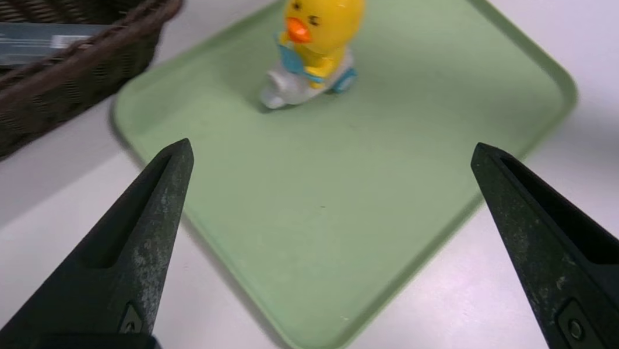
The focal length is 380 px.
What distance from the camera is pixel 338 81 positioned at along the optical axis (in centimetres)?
32.9

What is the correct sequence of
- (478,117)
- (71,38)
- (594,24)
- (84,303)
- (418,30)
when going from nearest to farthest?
(84,303) → (71,38) → (478,117) → (418,30) → (594,24)

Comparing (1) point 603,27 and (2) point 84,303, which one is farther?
(1) point 603,27

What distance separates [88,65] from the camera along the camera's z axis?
222mm

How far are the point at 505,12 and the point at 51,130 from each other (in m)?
0.470

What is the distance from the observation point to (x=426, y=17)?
1.306 ft

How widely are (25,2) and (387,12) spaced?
0.340 m

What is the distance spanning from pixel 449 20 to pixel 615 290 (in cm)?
39.2

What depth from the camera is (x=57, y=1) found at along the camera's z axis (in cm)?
32.4

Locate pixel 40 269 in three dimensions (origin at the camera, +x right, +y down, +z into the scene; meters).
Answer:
(-0.190, 0.067, 0.261)

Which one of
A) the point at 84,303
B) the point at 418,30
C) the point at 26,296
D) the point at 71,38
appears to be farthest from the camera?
the point at 418,30

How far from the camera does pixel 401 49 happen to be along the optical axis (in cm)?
37.7

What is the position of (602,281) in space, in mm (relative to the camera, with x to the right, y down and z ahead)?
(56, 20, 73)

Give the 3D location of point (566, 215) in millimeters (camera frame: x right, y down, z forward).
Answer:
(62, 10, 91)

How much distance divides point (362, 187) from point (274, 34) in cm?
17.2

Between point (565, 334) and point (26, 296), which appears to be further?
point (26, 296)

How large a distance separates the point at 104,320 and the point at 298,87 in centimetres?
25.6

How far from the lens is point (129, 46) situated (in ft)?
0.822

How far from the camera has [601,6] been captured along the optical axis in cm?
44.9

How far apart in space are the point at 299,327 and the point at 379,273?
7.4 centimetres

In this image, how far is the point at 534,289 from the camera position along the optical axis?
0.301ft

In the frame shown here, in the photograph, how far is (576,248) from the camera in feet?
0.265
